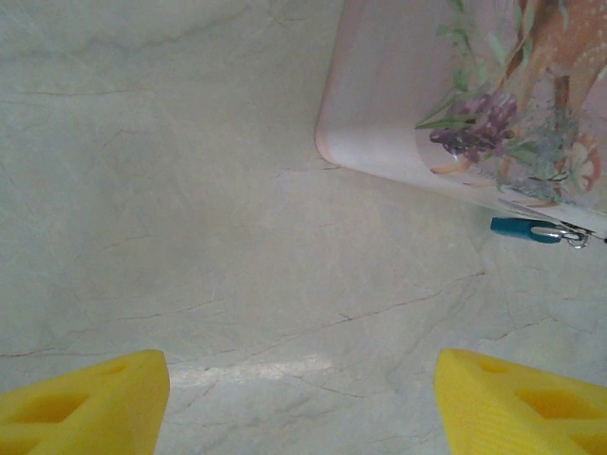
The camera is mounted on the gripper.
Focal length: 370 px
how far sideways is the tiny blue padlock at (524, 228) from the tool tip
right: 11.3 centimeters
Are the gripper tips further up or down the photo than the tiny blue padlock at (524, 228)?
down
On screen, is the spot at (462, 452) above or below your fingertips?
below
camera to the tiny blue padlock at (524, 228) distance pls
about 18.5 centimeters
